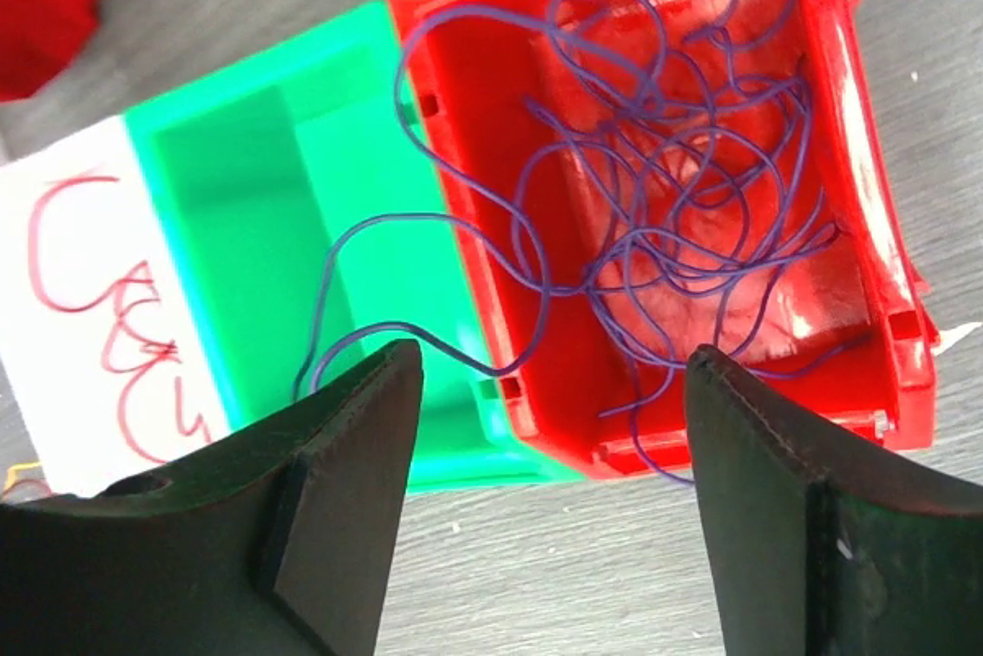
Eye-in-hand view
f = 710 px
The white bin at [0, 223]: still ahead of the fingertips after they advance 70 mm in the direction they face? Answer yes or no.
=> yes
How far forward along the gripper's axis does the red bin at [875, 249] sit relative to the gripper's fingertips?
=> Approx. 3.5 cm.
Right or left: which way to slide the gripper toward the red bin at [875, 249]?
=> It's right for the red bin at [875, 249].
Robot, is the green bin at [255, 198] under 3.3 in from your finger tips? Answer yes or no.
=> no
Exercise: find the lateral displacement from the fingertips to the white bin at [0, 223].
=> Looks like 24.3 cm left.
